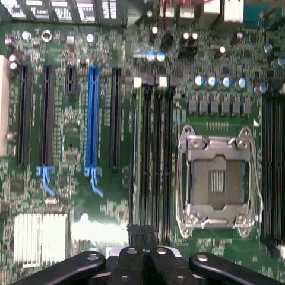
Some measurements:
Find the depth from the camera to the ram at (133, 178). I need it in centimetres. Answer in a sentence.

The ram at (133, 178) has a depth from the camera of 21.3 cm.

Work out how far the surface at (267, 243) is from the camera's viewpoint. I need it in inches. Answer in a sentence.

The estimated depth of the surface at (267, 243) from the camera is 8.6 in.

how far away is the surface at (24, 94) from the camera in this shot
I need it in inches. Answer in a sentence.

Measured from the camera, the surface at (24, 94) is 8.0 in away.

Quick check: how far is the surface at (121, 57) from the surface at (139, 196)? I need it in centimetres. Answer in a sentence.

The real-world distance between the surface at (121, 57) and the surface at (139, 196) is approximately 12.9 cm.

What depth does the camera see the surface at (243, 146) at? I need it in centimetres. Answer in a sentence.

The camera sees the surface at (243, 146) at a depth of 22.1 cm.

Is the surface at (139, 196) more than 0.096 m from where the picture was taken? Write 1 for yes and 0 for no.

1

